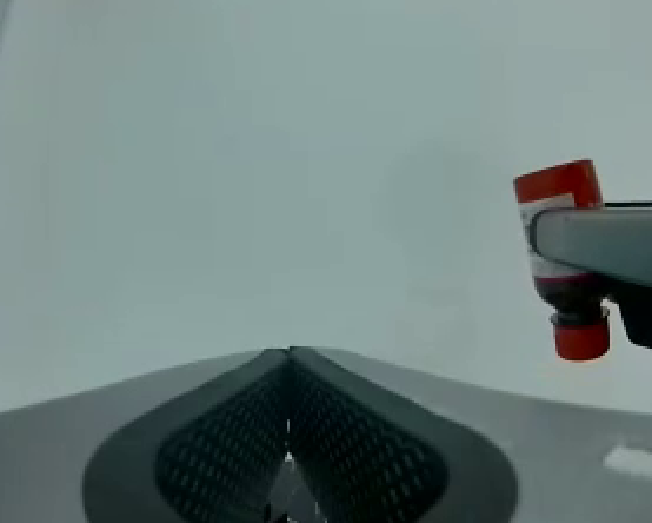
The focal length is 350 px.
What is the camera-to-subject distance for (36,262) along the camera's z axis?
0.968 meters

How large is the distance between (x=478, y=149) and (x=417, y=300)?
35.7 cm

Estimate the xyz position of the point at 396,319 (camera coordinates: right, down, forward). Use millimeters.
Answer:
(153, 128, 792)

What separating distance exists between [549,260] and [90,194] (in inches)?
45.14

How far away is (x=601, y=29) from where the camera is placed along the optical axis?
2.099ft

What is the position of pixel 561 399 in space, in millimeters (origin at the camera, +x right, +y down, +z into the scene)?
(509, 322, 726)

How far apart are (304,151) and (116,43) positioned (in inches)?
31.82

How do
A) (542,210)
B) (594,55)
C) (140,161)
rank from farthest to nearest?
(140,161), (594,55), (542,210)

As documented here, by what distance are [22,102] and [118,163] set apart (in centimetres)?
45.3

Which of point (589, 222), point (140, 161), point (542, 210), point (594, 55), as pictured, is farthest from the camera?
point (140, 161)

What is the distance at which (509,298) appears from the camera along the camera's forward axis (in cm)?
74.1

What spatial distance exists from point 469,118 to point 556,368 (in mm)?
581

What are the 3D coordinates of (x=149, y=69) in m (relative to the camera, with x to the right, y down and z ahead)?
(-0.544, -0.569, 0.893)

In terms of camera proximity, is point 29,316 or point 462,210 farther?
point 29,316

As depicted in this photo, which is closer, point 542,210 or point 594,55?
point 542,210

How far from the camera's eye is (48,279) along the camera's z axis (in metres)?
0.985

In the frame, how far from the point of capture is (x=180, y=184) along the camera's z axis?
88.0 cm

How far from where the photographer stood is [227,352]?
87.2 cm

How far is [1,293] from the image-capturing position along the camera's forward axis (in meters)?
0.858

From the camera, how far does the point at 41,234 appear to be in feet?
3.215

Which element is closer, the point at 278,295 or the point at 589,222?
the point at 589,222

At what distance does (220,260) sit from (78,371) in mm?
615

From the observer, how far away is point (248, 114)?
836mm
